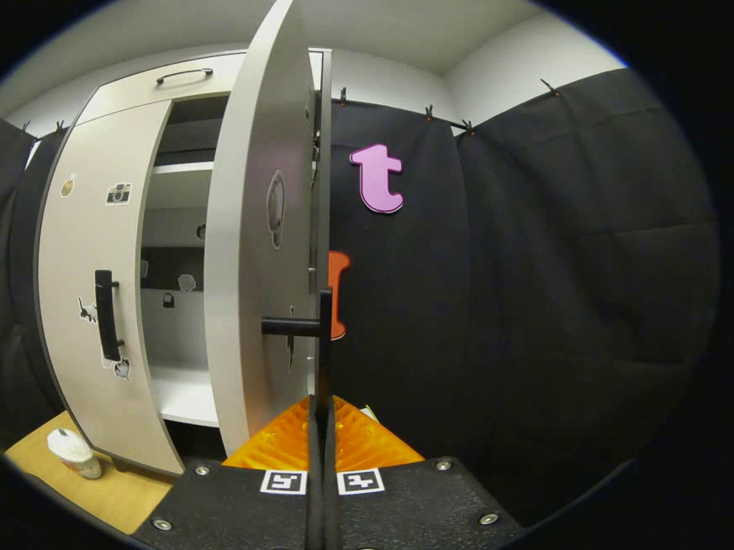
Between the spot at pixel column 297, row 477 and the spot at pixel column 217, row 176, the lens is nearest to the spot at pixel column 297, row 477.
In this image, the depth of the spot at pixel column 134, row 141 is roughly 8.3 inches.
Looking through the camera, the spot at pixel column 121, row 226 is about 8.5 inches away.
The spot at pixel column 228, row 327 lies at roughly 4.1 inches from the camera.
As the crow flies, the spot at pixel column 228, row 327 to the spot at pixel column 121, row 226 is 10.7 inches.
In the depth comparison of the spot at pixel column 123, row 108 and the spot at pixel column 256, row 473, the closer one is the spot at pixel column 256, row 473.
